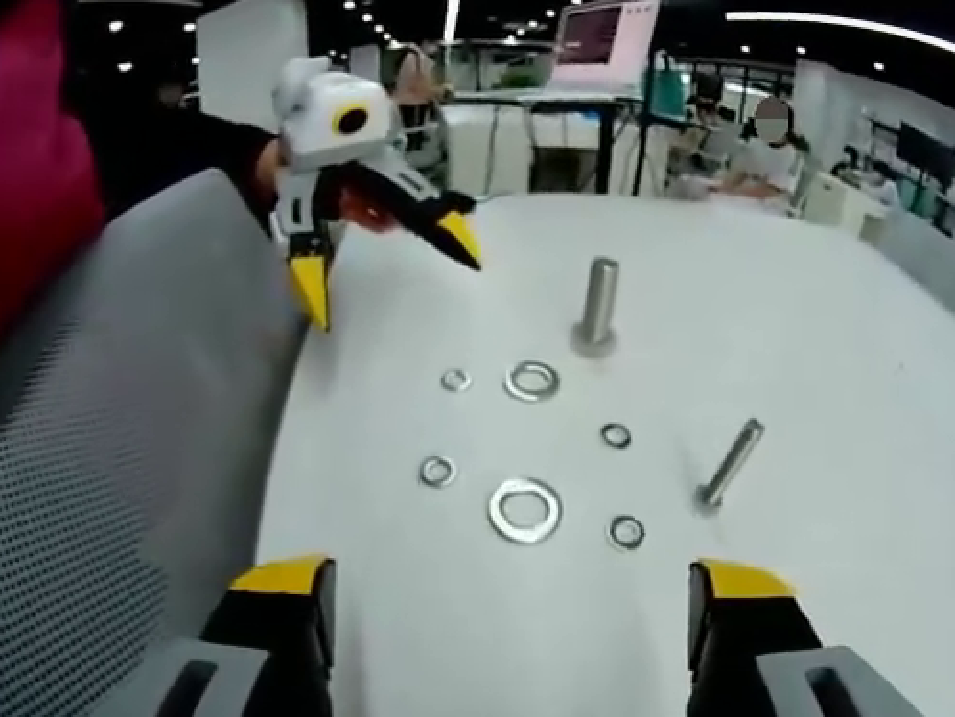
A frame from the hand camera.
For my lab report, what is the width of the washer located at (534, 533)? 3.5 centimeters.
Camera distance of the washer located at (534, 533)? 18.3 centimeters.
